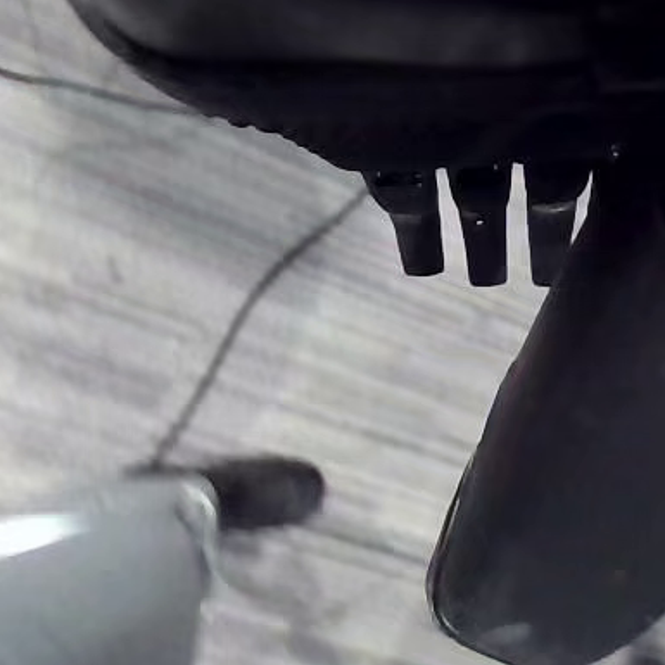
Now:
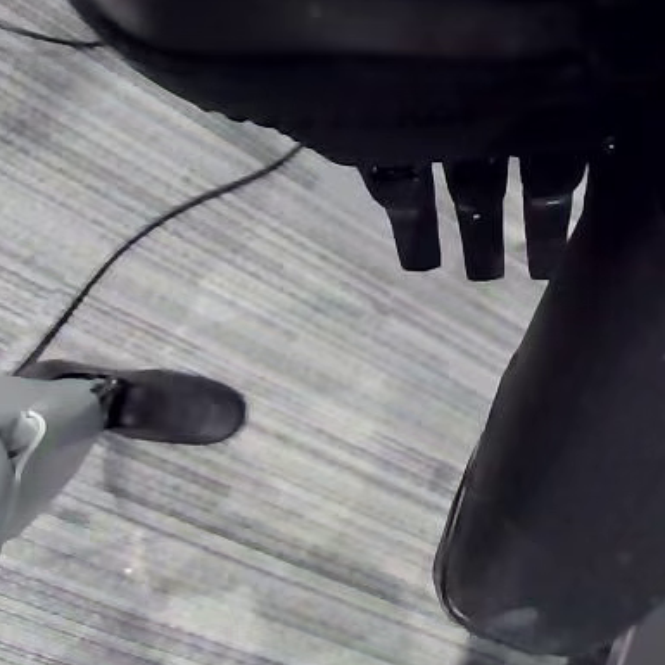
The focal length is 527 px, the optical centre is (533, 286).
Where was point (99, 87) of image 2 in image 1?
[208, 146]
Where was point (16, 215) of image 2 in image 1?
[153, 272]
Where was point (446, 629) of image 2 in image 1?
hidden
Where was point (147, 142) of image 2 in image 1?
[255, 189]
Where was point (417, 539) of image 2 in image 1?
hidden
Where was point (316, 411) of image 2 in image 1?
[443, 418]
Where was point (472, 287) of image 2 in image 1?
hidden
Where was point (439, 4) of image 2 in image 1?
on the gripper
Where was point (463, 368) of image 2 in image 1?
hidden
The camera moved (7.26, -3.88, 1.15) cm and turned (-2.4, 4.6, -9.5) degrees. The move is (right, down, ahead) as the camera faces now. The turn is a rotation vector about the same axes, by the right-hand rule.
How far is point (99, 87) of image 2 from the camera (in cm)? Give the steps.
In image 1: (208, 146)
Lens distortion: small
With the camera's turn undone = (208, 146) rotated by (2.4, -4.6, 9.5) degrees = (173, 55)
Parallax in x = 173 − 99 = 74 px
Pixels from centre = 173 − 533 = -360 px
Depth = (focal length × move right − pixels from centre × move ahead) ÷ parallax = (527 × 7.26 − (-360) × 1.15) ÷ 74 = (3826.02 − (-414)) ÷ 74 = 4240.02 ÷ 74 = 57.3 cm
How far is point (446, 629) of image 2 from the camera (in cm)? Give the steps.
In image 1: hidden, so can't triangulate
Estimated depth ≈ 65.8 cm
